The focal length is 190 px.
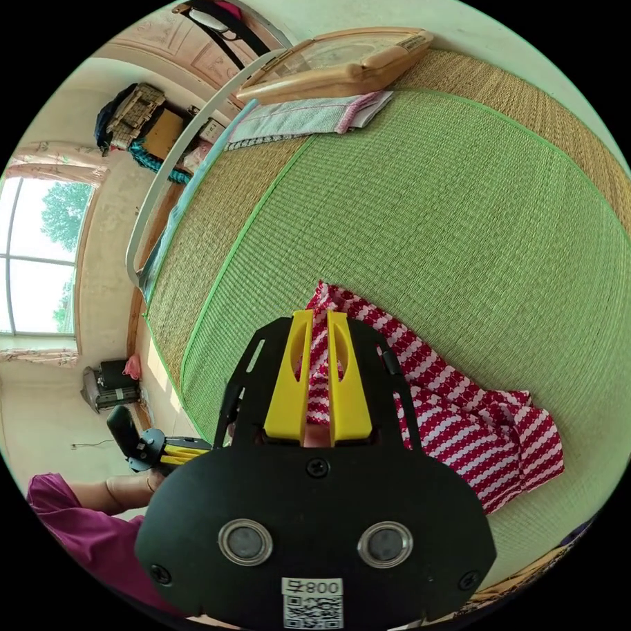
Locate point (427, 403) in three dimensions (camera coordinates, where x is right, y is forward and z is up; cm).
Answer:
(9.1, 13.3, -7.1)

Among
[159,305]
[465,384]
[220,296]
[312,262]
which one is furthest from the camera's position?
[159,305]

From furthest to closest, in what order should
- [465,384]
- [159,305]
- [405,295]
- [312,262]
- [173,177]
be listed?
[173,177], [159,305], [312,262], [405,295], [465,384]

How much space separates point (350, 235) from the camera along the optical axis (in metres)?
0.191

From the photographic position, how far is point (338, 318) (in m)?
0.112

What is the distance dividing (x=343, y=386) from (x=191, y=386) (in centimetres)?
35.6

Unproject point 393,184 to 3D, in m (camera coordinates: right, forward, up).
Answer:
(0.082, 0.170, 0.140)

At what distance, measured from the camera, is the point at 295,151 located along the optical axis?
23.5cm

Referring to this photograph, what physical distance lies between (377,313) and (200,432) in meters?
0.384

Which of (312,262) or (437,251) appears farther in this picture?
(312,262)

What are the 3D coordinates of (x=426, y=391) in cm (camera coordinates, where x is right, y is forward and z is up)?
(9.0, 13.6, -6.2)

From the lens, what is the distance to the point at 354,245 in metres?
0.189

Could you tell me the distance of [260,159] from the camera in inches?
10.62

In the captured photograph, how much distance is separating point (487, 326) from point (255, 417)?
0.601ft

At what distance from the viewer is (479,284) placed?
132 millimetres

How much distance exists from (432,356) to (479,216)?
0.465 ft

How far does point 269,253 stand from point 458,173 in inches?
9.49

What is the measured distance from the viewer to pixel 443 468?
0.130ft

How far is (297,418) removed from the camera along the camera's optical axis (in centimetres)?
6.3

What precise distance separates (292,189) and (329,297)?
0.166 m

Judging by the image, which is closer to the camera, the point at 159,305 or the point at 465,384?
the point at 465,384

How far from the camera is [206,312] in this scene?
294 millimetres

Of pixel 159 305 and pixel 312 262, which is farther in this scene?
pixel 159 305
